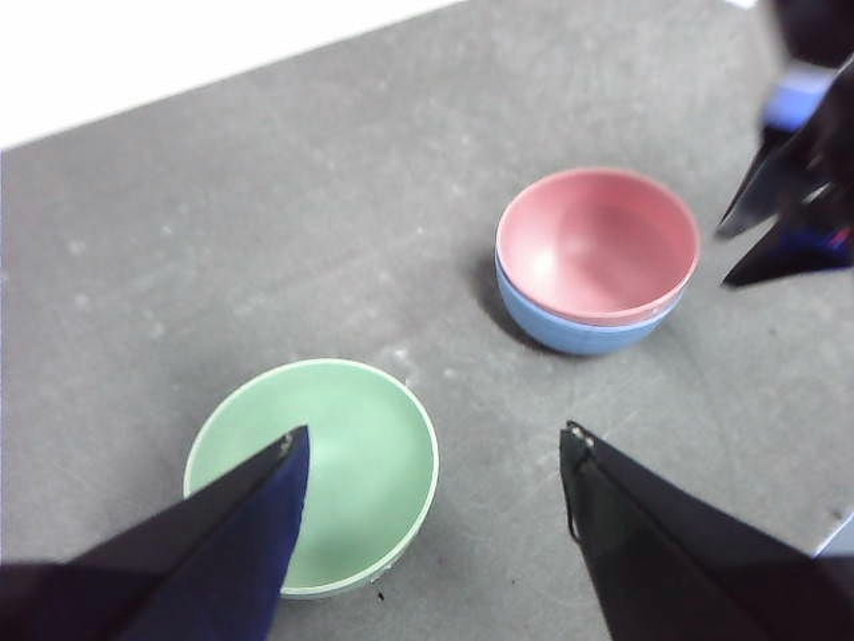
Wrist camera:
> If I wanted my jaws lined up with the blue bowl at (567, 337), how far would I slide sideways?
To be in line with the blue bowl at (567, 337), the fingertips should slide 9.9cm to the right.
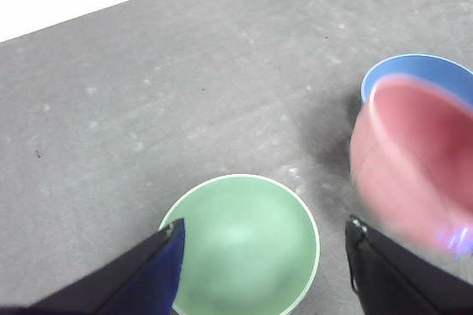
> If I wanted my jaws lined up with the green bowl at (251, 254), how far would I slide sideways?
To be in line with the green bowl at (251, 254), the fingertips should slide 1.6cm to the left.
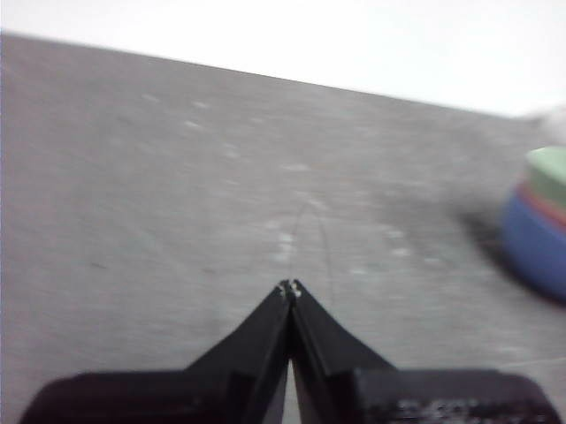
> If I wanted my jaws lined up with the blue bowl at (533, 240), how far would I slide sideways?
To be in line with the blue bowl at (533, 240), the fingertips should slide 22.3cm to the right.
